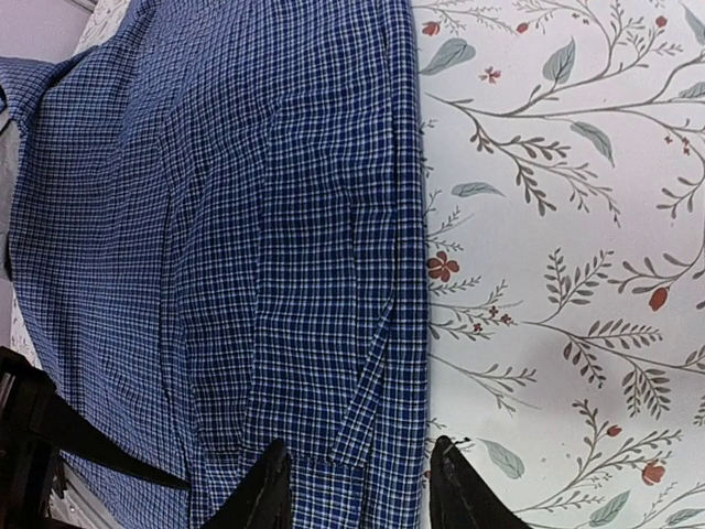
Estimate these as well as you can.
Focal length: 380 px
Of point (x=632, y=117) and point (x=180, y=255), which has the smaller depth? point (x=632, y=117)
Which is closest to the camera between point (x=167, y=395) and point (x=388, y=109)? point (x=388, y=109)
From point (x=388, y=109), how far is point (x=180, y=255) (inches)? 6.4 inches
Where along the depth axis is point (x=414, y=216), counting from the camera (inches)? 6.6 inches
